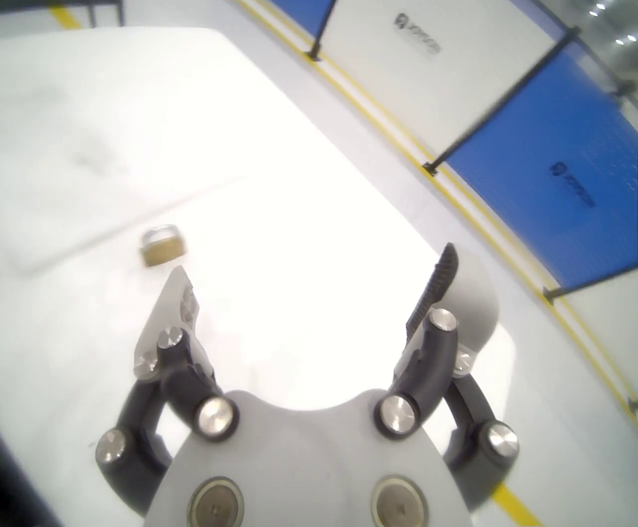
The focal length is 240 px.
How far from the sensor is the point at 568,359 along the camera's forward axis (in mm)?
1596

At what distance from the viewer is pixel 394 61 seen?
1.790 m

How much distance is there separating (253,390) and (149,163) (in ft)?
1.062

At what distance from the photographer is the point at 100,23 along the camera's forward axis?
1211mm

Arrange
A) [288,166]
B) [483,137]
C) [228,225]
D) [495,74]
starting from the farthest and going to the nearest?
[483,137] → [495,74] → [288,166] → [228,225]

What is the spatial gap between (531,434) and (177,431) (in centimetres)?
181.2

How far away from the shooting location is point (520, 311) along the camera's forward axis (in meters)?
1.598

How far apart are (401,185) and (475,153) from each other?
654 mm

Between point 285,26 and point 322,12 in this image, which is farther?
point 285,26

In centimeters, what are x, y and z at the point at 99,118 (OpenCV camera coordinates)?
(-31.2, -19.7, 32.4)

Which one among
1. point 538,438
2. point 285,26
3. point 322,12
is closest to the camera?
point 538,438

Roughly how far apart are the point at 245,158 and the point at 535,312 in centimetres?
222.7

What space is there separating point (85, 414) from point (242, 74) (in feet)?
2.005

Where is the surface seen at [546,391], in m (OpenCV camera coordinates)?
(1.436, 0.848, 1.363)

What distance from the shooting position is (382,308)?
0.368 m

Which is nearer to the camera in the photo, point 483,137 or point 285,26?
point 483,137

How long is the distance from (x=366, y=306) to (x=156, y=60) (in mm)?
581

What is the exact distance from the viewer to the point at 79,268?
23.8 centimetres

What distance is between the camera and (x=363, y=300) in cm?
36.1

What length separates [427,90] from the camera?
5.746 feet

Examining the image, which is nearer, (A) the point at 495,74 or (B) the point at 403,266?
(B) the point at 403,266

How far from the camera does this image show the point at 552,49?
1.214 metres

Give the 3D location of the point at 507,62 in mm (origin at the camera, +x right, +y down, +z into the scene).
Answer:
(1217, -1213, 1384)
